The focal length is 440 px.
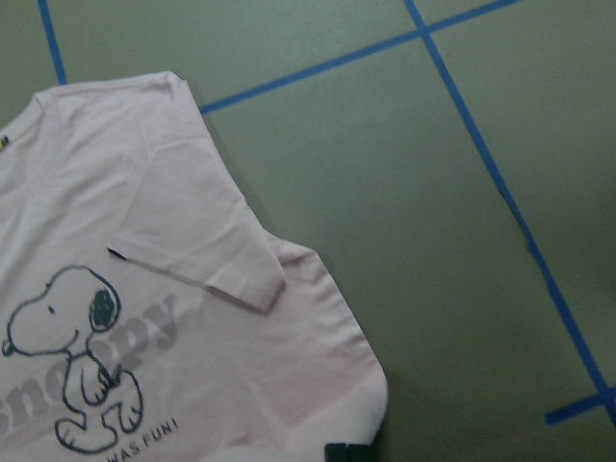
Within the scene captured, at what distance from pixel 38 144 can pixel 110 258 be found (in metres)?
0.157

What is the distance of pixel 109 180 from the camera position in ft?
1.510

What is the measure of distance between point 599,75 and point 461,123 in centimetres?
15.5

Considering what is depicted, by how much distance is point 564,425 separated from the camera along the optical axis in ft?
1.263

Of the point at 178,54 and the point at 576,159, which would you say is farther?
the point at 178,54

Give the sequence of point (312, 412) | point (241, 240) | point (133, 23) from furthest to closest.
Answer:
1. point (133, 23)
2. point (241, 240)
3. point (312, 412)

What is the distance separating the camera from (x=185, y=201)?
1.488ft

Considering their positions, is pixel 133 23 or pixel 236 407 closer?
pixel 236 407

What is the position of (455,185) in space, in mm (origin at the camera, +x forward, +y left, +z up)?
(444, -146, 44)

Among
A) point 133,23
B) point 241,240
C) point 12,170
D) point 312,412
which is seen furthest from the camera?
point 133,23

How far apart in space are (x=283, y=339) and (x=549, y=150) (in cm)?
32.3

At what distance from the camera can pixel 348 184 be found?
1.479 feet

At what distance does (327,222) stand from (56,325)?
0.281 meters

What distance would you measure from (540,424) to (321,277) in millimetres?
230

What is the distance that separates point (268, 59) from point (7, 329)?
380 millimetres

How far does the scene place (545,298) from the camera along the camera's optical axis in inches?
16.24

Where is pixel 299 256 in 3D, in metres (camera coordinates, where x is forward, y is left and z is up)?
(0.436, 0.009, -0.026)

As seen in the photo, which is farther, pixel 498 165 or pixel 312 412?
pixel 498 165

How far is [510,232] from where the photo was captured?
0.429 m

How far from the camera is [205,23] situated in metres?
0.507

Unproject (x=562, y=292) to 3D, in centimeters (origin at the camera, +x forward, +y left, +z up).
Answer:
(41.3, -23.5, -5.8)

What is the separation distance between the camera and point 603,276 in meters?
0.414

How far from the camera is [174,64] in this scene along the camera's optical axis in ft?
1.626
